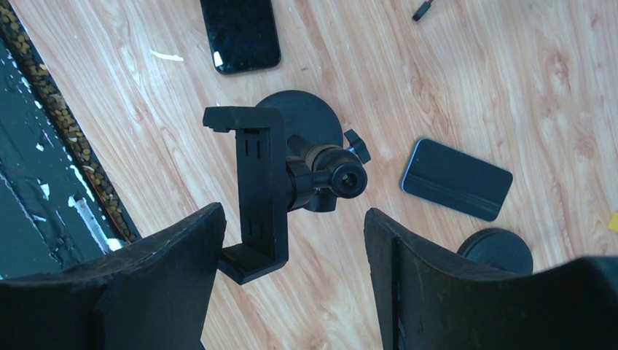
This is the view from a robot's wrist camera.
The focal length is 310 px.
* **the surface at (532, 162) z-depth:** 41 cm.
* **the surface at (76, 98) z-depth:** 32 cm.
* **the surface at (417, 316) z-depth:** 8 cm.
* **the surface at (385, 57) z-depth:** 36 cm.
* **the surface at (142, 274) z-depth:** 7 cm.
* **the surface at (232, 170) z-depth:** 35 cm.
